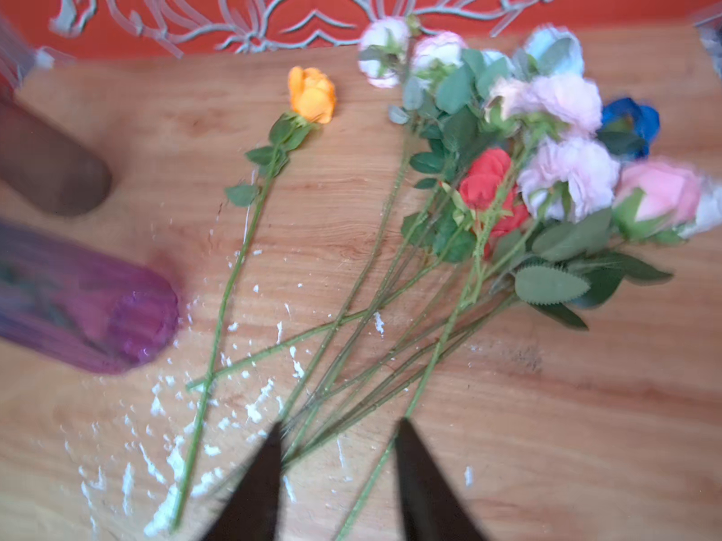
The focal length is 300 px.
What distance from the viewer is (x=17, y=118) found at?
307 mm

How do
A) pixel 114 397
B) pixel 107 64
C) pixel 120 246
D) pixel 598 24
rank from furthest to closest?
pixel 107 64
pixel 598 24
pixel 120 246
pixel 114 397

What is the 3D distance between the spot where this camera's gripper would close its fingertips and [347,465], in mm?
199

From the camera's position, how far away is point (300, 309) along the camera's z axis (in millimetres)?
319

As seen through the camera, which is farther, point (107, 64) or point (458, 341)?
point (107, 64)

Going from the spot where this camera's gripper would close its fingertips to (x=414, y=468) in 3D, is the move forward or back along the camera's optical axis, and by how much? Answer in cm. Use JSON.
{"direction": "back", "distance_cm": 2.2}

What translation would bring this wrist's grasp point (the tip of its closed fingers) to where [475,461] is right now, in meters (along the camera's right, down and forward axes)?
(0.099, 0.098, 0.161)

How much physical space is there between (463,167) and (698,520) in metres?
0.308

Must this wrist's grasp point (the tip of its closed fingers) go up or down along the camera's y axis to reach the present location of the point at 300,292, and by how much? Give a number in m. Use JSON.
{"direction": "up", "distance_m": 0.026}

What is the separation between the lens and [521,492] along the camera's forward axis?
24.8cm

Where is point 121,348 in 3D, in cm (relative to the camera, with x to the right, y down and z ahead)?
(-23.0, 7.0, 27.7)

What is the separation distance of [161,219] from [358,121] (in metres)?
0.291

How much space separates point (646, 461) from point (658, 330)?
0.335 feet

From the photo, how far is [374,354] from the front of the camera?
0.295 meters

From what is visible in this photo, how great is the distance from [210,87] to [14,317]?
0.418 meters

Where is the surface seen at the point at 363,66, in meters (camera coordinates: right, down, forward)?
(0.001, -0.267, 0.416)

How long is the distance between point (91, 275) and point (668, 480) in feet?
1.562

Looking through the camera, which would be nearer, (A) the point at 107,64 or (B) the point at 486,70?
(B) the point at 486,70

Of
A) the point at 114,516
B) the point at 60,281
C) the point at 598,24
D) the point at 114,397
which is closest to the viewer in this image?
the point at 60,281

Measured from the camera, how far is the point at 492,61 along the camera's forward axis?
0.346 metres

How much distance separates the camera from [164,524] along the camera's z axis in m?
0.257

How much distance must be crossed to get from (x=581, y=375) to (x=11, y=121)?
24.34 inches

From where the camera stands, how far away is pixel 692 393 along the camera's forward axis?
0.864 feet

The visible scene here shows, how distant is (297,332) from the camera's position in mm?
310

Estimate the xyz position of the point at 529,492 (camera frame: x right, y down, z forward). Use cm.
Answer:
(12.9, 16.0, 24.7)

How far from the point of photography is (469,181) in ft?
1.013

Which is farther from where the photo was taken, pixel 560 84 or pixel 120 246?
pixel 120 246
